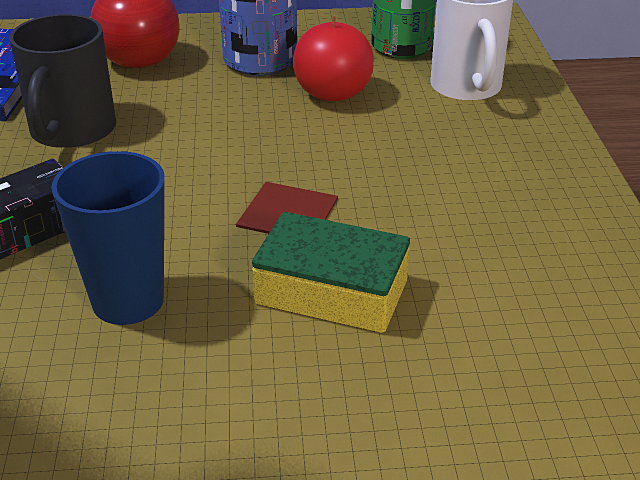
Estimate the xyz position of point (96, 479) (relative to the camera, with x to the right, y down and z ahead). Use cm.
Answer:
(-12.2, 13.1, 51.4)

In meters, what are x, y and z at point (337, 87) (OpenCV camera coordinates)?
(0.015, -0.132, 0.816)

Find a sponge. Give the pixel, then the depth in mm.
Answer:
(331, 271), 597 mm

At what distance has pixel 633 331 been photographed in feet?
1.995

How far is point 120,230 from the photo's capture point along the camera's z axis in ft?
1.829

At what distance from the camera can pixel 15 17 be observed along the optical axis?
1330 mm

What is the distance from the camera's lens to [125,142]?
0.793 m

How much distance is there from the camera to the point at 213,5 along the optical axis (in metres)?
1.343

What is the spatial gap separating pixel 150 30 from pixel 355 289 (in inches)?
15.30

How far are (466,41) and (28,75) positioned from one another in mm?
369

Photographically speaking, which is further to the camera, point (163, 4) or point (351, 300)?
point (163, 4)

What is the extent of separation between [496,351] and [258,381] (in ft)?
0.496

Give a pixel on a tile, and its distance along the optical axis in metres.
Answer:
(284, 201), 0.720 metres

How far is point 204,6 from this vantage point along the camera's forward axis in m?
1.343

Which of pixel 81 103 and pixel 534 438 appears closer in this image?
pixel 534 438

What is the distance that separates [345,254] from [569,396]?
165 millimetres

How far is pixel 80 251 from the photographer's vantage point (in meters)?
0.575

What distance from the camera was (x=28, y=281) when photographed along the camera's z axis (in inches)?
25.50

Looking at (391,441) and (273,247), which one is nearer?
(391,441)
